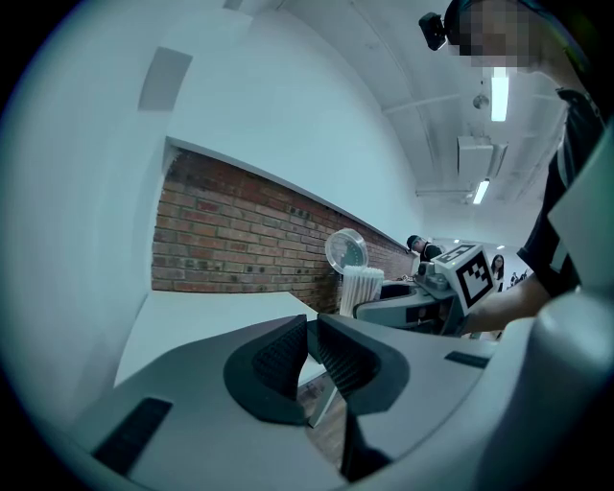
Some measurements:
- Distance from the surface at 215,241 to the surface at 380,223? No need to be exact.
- 160 cm
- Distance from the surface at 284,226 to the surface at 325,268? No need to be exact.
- 54 cm
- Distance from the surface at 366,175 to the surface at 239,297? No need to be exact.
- 144 cm
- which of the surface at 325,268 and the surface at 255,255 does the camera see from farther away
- the surface at 325,268
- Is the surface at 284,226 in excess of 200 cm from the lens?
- no
